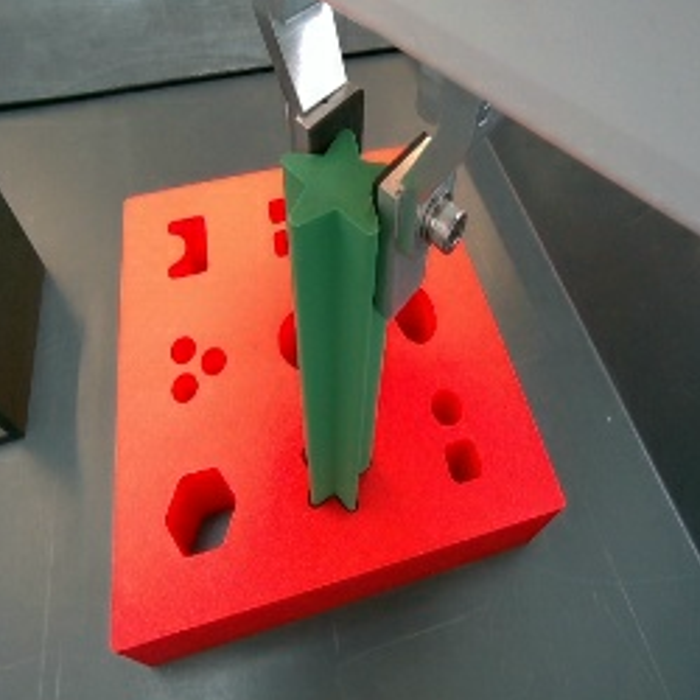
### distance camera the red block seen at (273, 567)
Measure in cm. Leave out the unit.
20.9

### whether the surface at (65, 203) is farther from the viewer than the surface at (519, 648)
Yes.

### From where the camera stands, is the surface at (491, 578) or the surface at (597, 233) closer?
surface at (491, 578)

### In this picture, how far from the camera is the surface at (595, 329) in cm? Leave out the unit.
33.3

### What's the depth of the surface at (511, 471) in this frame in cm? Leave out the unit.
23.7

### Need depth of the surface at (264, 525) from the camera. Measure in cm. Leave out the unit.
21.7

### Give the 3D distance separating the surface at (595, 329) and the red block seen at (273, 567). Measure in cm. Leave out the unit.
27.0

